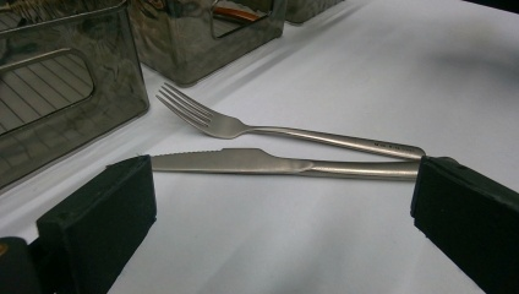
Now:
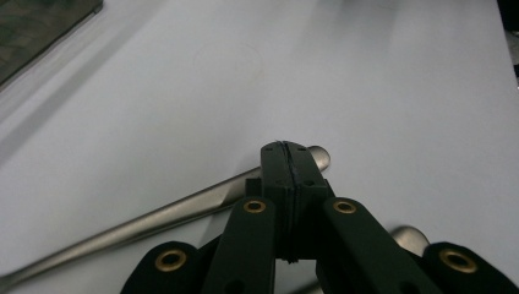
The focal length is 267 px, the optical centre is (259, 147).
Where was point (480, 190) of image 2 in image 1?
[502, 164]
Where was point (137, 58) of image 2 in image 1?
[300, 61]
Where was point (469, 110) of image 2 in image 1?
[505, 128]
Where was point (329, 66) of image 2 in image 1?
[411, 87]
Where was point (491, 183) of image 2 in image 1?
[511, 163]
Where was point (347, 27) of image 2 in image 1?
[425, 71]
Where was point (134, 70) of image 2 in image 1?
[298, 65]
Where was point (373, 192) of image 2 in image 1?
[429, 146]
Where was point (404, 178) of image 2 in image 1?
[450, 145]
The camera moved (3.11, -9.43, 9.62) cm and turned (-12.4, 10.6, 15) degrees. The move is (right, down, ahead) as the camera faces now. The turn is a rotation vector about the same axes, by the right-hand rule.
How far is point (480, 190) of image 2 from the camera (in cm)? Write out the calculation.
Match in image 1: (502, 164)
Lens distortion: small
Corrected for the turn = (502, 164) rotated by (12.4, -10.6, -15) degrees = (420, 57)
Shift in y = 57 − 190 = -133 px
Pixels from centre = 57 − 147 = -90 px
Depth = (focal length × move down − pixels from centre × move ahead) ÷ shift = (267 × (-9.43) − (-90) × 9.62) ÷ (-133) = (-2517.81 − (-865.8)) ÷ (-133) = -1652.01 ÷ (-133) = 12.4 cm
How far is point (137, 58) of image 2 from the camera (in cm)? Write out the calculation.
Match in image 1: (300, 61)
Lens distortion: small
Corrected for the turn = (300, 61) rotated by (12.4, -10.6, -15) degrees = (218, -10)
Shift in x = 218 − 137 = 81 px
Pixels from centre = 218 − 259 = -41 px
Depth = (focal length × move right − pixels from centre × move ahead) ÷ shift = (267 × 3.11 − (-41) × 9.62) ÷ 81 = (830.37 − (-394.42)) ÷ 81 = 1224.79 ÷ 81 = 15.1 cm
